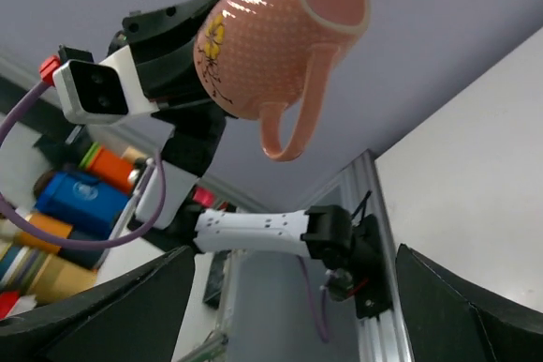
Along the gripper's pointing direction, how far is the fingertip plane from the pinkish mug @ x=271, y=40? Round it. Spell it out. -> eleven centimetres
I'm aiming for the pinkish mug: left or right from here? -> left
